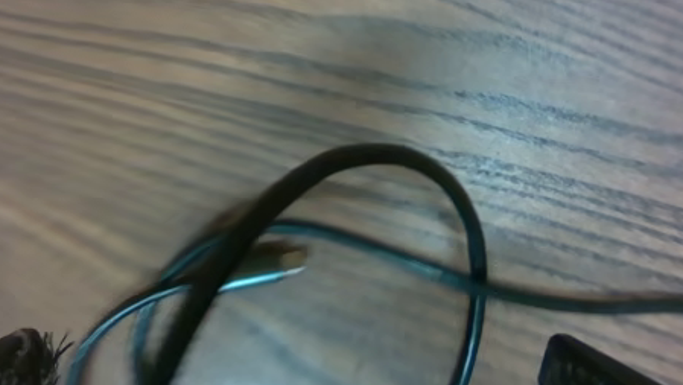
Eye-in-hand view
Operator: How far does the camera sit from point (621, 9)? Round it.
Robot: 16 cm
Operator: Compute the depth of point (134, 340) in camera coordinates. Round it.
Robot: 18 cm
Operator: How far does the camera sit from point (374, 315)? Round it.
Robot: 17 cm
Operator: What depth does the camera see point (481, 276) at? Round it.
Robot: 17 cm
Operator: What's the distance from my viewpoint to point (335, 384)? Round it.
Robot: 18 cm
